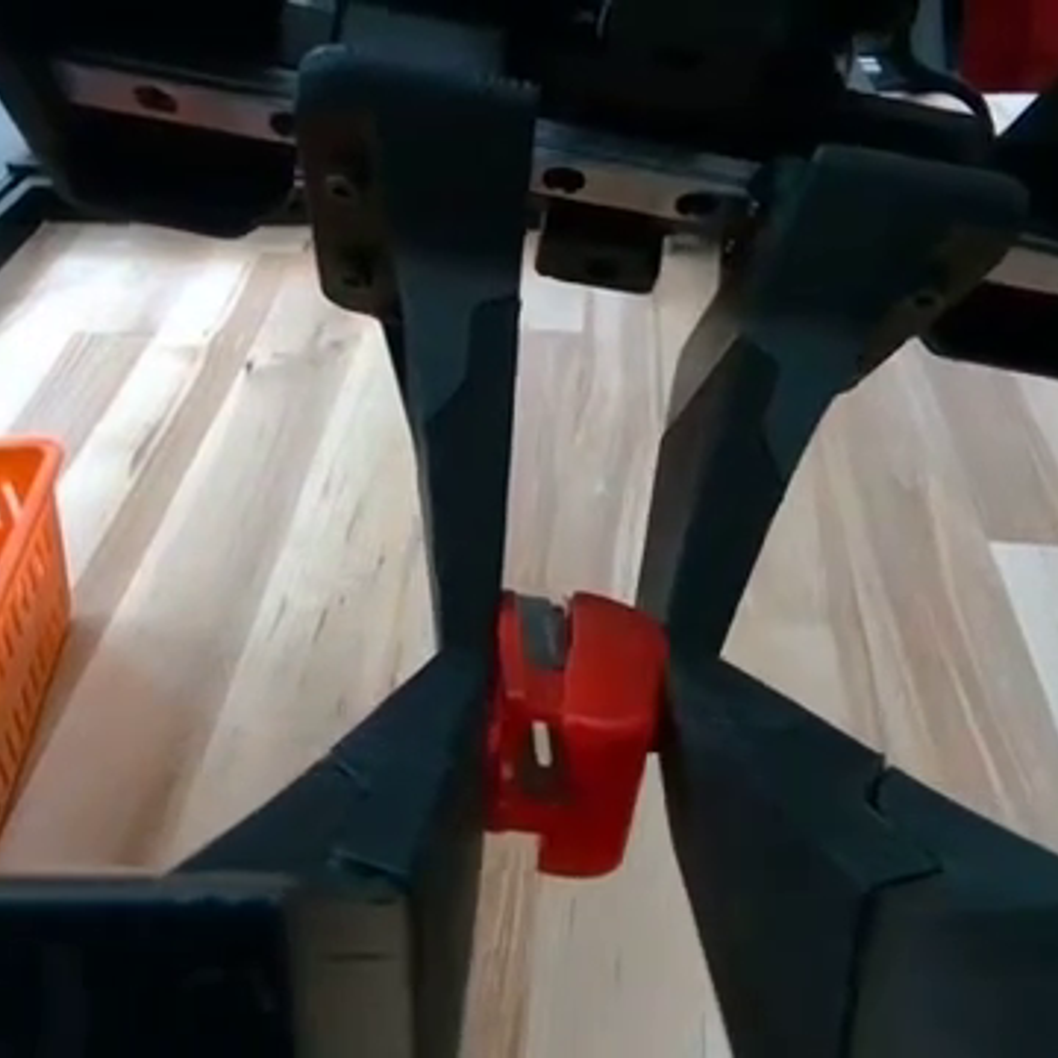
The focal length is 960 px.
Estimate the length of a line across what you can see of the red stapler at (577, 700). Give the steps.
True size ≈ 3.2 cm
Edge pixels: (564, 877), (586, 596)
Size in the image = √((586 - 564)² + (877 - 596)²) = 282 px
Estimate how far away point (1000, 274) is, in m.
0.149
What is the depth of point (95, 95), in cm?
14.0
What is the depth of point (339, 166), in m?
0.127
